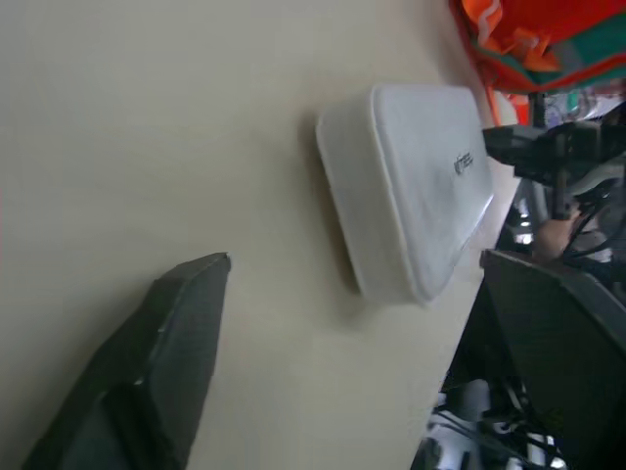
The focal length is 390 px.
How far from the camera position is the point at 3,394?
2.67 inches

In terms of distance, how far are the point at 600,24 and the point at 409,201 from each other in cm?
38.9

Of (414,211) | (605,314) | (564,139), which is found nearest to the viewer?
(605,314)

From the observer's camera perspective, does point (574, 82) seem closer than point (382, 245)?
No

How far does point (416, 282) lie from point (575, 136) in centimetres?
26.9

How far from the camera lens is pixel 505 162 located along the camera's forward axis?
0.346 meters

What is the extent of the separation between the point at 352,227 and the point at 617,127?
284 mm

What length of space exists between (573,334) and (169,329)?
68mm

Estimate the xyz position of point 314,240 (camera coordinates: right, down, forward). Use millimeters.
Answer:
(0, 1, 140)

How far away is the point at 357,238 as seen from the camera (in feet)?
0.445

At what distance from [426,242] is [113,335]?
0.329 feet

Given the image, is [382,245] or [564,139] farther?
[564,139]

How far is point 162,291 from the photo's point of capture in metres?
0.070

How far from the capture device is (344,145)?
0.411ft

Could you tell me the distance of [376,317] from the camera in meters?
0.165

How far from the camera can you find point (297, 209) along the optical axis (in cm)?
13.6

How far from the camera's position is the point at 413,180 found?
0.419 ft

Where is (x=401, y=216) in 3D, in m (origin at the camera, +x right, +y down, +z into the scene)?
(0.028, -0.006, 0.124)

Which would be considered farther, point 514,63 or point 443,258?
point 514,63

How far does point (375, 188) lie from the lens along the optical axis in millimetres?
124

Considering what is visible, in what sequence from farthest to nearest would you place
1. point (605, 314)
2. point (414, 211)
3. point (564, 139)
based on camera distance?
point (564, 139), point (414, 211), point (605, 314)

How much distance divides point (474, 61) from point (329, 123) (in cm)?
35.4

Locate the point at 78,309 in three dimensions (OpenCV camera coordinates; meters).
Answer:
(-0.048, 0.015, 0.078)
